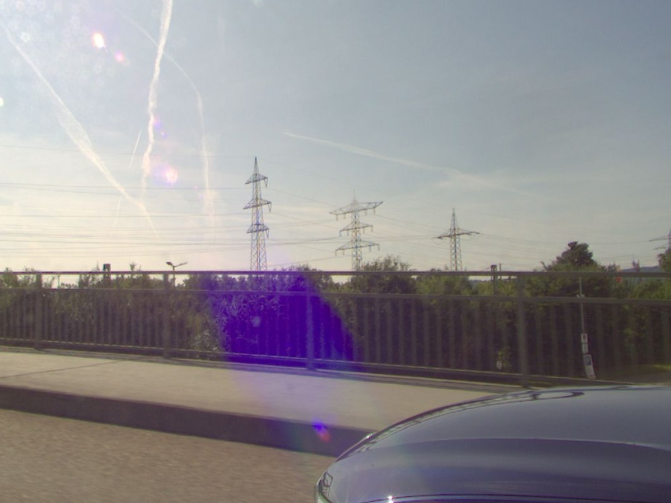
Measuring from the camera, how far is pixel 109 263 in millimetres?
41823

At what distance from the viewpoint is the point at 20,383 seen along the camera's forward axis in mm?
6711

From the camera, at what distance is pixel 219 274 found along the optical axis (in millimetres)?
9081

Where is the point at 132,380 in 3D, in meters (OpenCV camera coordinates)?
(-2.25, 1.38, 7.23)

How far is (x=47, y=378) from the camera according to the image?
7221 millimetres

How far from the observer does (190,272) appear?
9241 mm

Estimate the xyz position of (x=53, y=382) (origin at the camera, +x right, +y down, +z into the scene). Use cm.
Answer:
(-304, 136, 692)

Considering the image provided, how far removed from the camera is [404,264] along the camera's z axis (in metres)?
54.7

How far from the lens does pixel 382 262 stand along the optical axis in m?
55.8

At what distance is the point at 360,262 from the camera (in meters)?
55.4

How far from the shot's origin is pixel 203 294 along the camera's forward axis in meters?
9.14

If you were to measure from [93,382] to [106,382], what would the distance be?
0.47 feet

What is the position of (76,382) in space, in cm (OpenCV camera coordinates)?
(-279, 137, 695)
